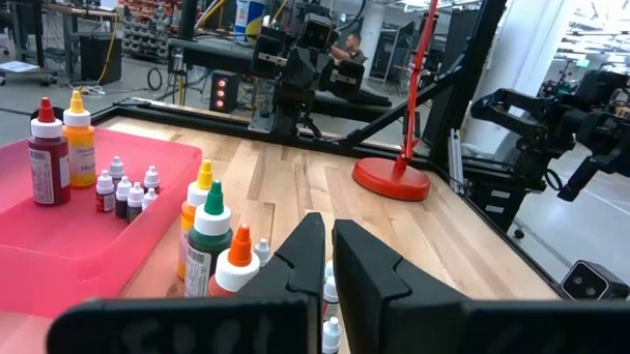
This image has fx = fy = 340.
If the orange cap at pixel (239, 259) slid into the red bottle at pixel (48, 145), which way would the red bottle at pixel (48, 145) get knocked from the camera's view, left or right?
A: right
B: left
B

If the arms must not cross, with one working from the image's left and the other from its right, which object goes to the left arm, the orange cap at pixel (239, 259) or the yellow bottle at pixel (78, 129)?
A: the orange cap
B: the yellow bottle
B

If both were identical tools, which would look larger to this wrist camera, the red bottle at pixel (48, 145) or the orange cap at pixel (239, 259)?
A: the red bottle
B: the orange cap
B

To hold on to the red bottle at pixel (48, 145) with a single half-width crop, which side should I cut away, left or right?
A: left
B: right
B

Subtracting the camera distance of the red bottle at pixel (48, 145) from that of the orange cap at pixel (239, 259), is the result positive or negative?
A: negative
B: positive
A

